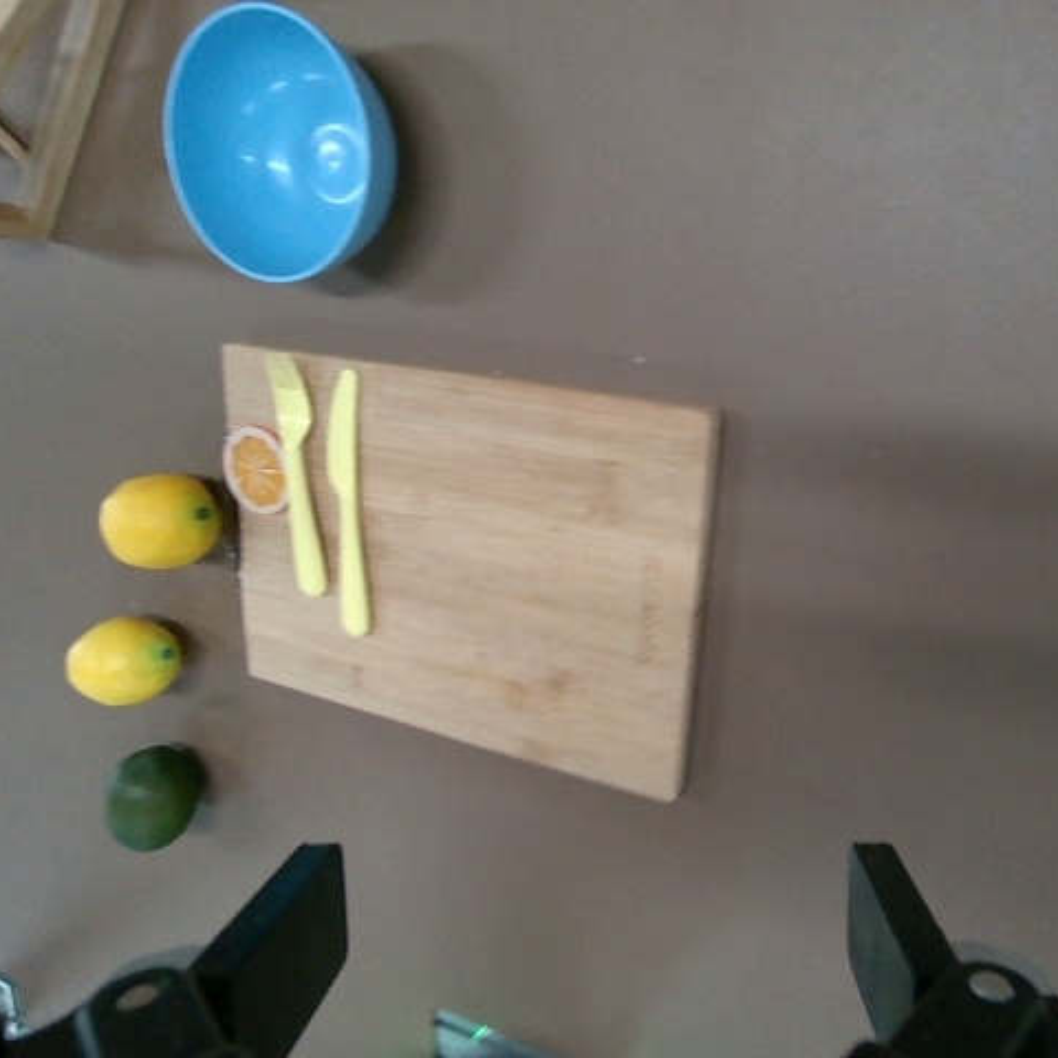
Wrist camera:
### What's the as-the-crow-flies distance from the small orange-slice disc seen at column 256, row 483 to the lemon seen at column 157, row 519?
67 millimetres

### Set the gripper width for the lemon seen at column 157, row 519: how wide is it?
75 millimetres

